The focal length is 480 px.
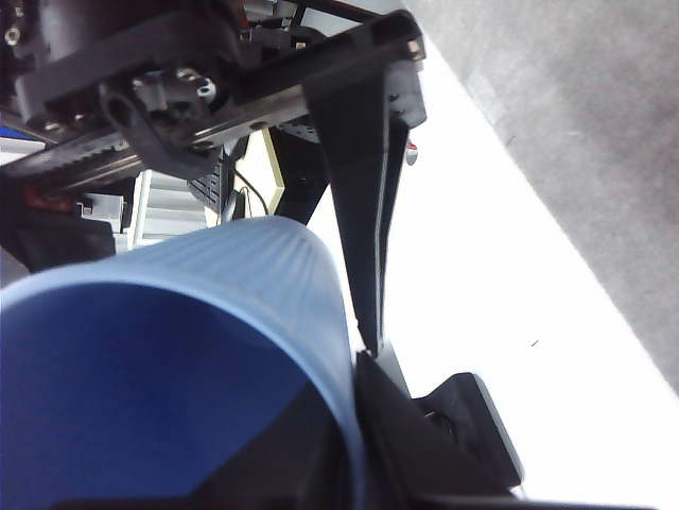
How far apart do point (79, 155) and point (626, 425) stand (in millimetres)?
284

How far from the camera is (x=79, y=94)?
0.125 metres

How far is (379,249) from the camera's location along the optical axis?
6.21 inches

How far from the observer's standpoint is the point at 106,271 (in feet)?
0.261

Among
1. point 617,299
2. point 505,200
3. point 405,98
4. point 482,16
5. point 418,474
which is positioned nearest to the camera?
point 418,474

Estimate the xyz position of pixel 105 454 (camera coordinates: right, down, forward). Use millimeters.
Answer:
(-64, 53, 127)

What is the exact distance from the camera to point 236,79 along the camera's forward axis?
13.6 cm

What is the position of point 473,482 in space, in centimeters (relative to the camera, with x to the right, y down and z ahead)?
(1.8, 3.3, 7.0)

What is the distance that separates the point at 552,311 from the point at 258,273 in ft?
0.827

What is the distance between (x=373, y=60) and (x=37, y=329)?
105 mm

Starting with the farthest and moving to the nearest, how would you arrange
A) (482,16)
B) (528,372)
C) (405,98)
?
1. (482,16)
2. (528,372)
3. (405,98)

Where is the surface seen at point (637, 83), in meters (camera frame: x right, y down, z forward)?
(0.155, -0.091, 0.259)

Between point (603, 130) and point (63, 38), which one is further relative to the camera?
point (603, 130)

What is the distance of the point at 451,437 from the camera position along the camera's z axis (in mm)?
358

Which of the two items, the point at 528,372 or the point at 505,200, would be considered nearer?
the point at 528,372

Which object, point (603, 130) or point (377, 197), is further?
point (603, 130)

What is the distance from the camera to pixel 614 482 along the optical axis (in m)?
0.262

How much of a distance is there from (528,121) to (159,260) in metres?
0.296

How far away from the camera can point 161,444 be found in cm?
14.1

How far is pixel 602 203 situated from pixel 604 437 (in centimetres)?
13.1

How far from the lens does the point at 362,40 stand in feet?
0.431

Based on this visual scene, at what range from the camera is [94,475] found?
12.3 centimetres

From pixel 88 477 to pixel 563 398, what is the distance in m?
0.261
